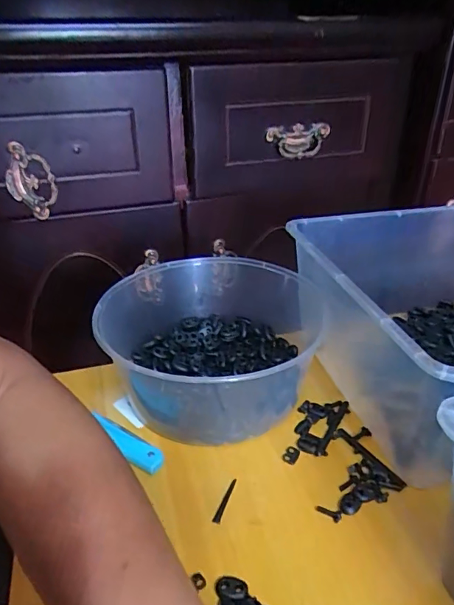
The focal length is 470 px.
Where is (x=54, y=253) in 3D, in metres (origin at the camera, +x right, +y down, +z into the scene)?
(-0.221, -0.063, 0.599)

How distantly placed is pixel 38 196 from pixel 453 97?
573 mm

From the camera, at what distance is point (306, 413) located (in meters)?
0.463

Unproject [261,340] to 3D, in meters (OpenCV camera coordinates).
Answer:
(0.040, 0.044, 0.545)

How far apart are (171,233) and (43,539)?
0.461 m

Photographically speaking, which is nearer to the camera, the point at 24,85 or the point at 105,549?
the point at 105,549

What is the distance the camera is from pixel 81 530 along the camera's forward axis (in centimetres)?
23.0

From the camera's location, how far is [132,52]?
48.7 centimetres

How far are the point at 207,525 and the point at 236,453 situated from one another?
0.247 ft

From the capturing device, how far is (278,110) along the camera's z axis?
623mm

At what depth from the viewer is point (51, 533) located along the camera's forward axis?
23.3 cm

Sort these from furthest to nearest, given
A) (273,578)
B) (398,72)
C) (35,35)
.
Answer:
(398,72)
(35,35)
(273,578)

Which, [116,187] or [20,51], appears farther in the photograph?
[116,187]

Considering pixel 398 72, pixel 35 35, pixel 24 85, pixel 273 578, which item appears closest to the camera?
pixel 273 578

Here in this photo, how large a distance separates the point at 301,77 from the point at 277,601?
577mm

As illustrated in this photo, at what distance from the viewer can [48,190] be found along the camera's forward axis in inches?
21.73

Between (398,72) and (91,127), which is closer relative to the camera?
(91,127)

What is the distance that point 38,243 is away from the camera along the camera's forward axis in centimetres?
58.6

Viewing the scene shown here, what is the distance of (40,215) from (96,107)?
0.146 meters

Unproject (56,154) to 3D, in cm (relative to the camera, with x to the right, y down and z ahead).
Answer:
(-19.9, -17.2, 54.2)

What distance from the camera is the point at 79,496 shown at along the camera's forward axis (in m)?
0.243

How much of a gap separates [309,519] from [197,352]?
8.40 inches

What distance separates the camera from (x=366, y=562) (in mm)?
337
